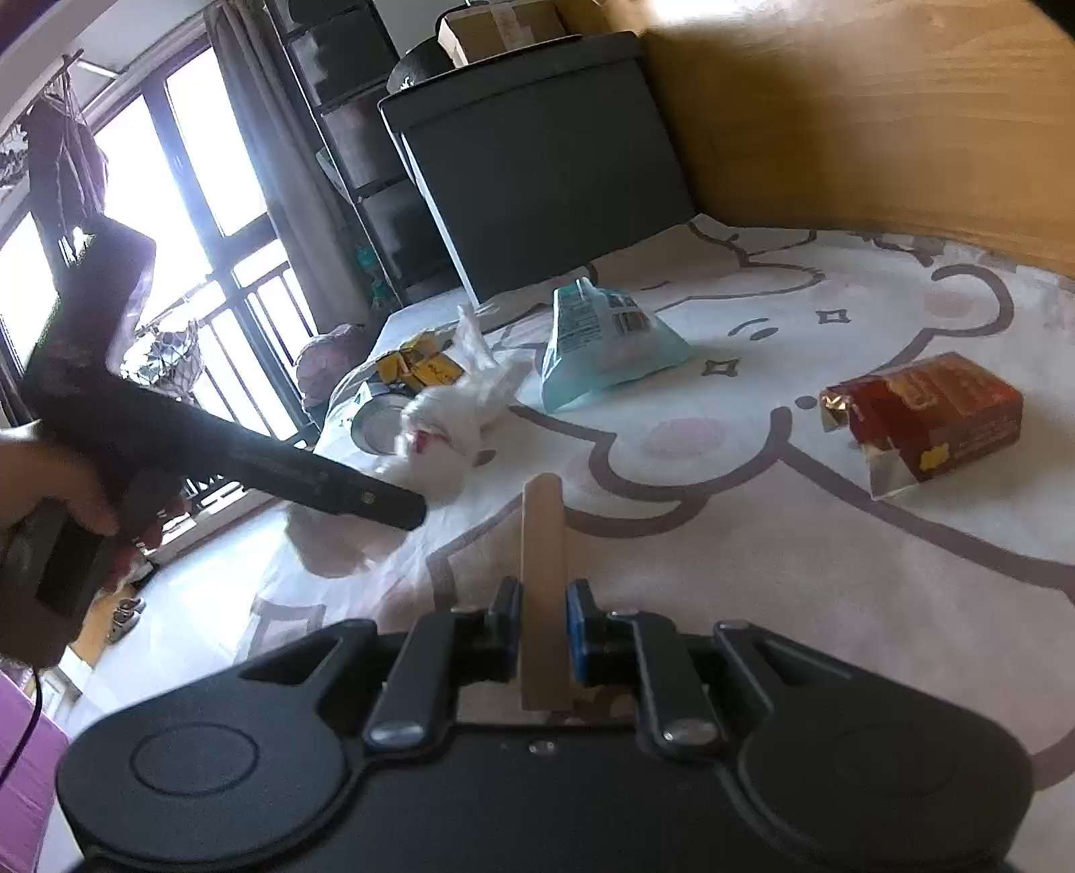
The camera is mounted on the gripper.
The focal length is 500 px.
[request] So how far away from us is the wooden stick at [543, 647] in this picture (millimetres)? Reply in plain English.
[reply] Measured from the camera, the wooden stick at [543, 647] is 116mm away.
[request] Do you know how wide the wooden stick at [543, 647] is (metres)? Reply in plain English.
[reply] The wooden stick at [543, 647] is roughly 0.011m across.
